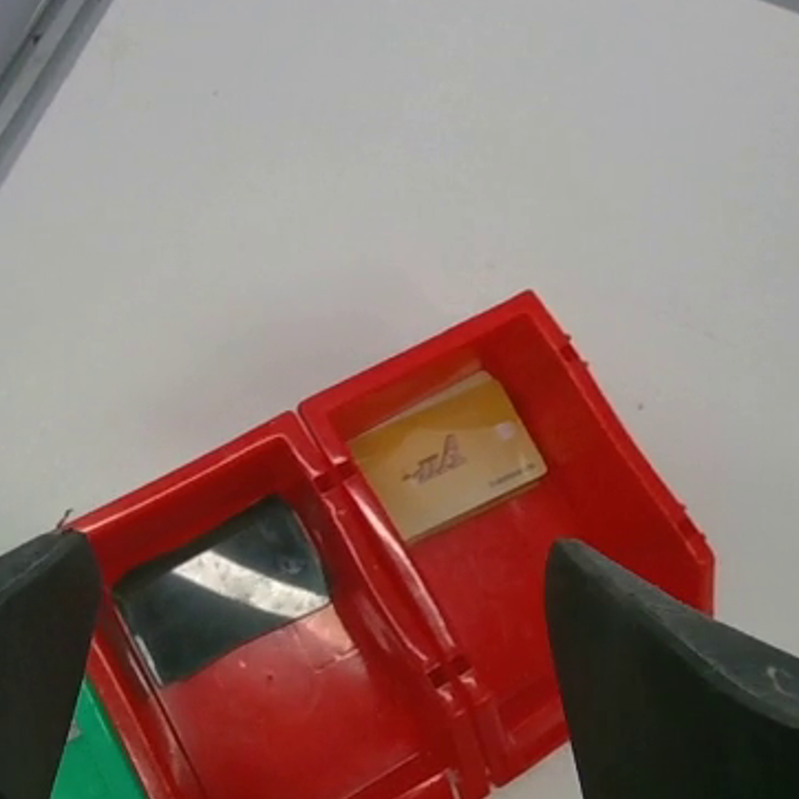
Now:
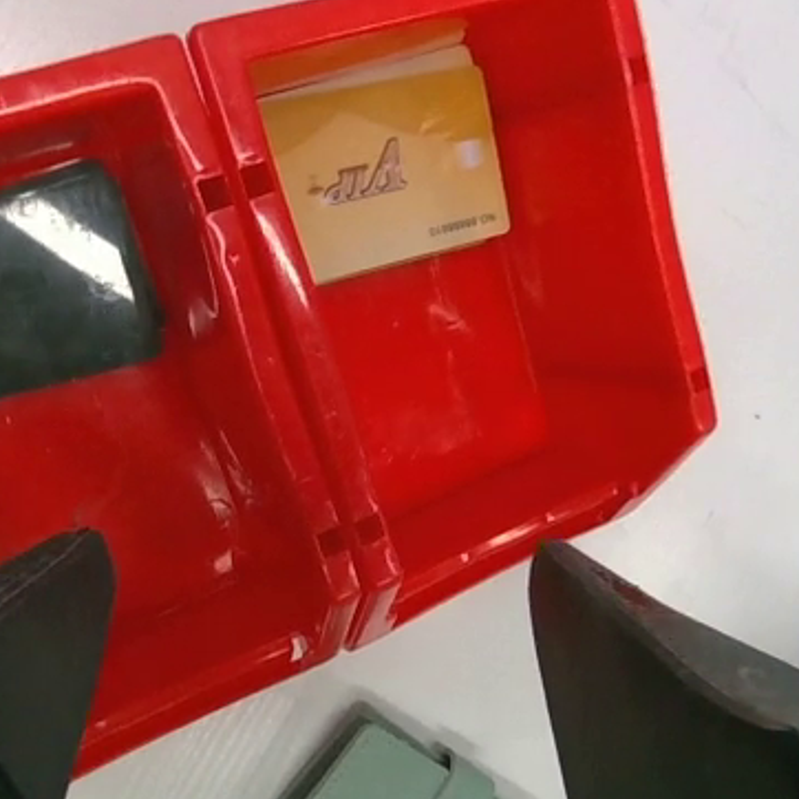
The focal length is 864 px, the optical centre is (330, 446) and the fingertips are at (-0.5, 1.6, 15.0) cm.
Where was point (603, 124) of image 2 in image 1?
[567, 389]
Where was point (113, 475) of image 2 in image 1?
[315, 687]
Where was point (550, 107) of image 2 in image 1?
[540, 389]
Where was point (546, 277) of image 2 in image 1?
[580, 493]
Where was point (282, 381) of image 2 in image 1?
[384, 580]
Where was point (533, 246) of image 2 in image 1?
[567, 476]
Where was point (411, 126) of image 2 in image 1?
[460, 425]
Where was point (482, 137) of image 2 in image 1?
[510, 419]
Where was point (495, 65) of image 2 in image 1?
[504, 376]
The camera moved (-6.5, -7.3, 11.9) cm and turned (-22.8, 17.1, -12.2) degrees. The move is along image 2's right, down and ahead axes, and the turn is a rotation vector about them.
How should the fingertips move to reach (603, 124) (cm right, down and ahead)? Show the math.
In image 1: (567, 389)
Lens distortion: small
Without the rotation = (567, 389) rotated by (22.8, -17.1, 12.2) degrees = (358, 54)
Disparity in x = 358 − 603 = -245 px
Pixels from centre = 358 − 330 = 28 px
Depth = (focal length × move right − pixels from centre × move ahead) ÷ disparity = (864 × (-6.5) − 28 × 11.9) ÷ (-245) = (-5616 − 333.2) ÷ (-245) = -5949.2 ÷ (-245) = 24.3 cm
Right of the camera = (x − centre x) × depth ÷ focal length = (603 − 330) × 24.3 ÷ 864 = 7.7 cm
Down from the camera = (y − centre y) × depth ÷ focal length = (124 − 446) × 24.3 ÷ 864 = -9.1 cm
Offset = (right, down, depth) − fingertips = (7.7, -9.1, 24.3) − (-0.5, 1.6, 15.0) = (8.2, -10.7, 9.3) cm
Would closing now pinch that exact spot? no
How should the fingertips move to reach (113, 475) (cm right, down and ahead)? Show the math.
In image 1: (315, 687)
Lens distortion: small
Without the rotation = (315, 687) rotated by (22.8, -17.1, 12.2) degrees = (35, 303)
Disparity in y = 303 − 475 = -172 px
Pixels from centre = 303 − 446 = -143 px
Depth = (focal length × move down − pixels from centre × move ahead) ÷ disparity = (864 × (-7.3) − (-143) × 11.9) ÷ (-172) = (-6307.2 − (-1701.7)) ÷ (-172) = -4605.5 ÷ (-172) = 26.8 cm
Right of the camera = (x − centre x) × depth ÷ focal length = (113 − 330) × 26.8 ÷ 864 = -6.7 cm
Down from the camera = (y − centre y) × depth ÷ focal length = (475 − 446) × 26.8 ÷ 864 = 0.9 cm
Offset = (right, down, depth) − fingertips = (-6.7, 0.9, 26.8) − (-0.5, 1.6, 15.0) = (-6.2, -0.7, 11.8) cm
Would closing now pinch that exact spot? no
